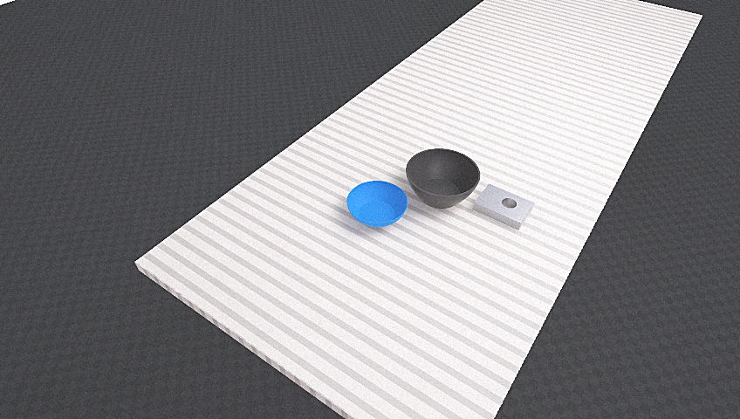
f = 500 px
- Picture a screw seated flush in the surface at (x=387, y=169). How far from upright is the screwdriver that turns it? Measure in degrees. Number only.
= 0
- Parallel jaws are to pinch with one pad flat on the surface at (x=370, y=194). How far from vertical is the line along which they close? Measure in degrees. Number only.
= 49
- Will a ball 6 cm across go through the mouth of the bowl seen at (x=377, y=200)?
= Yep
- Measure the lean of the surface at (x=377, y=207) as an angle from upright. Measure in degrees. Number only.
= 90
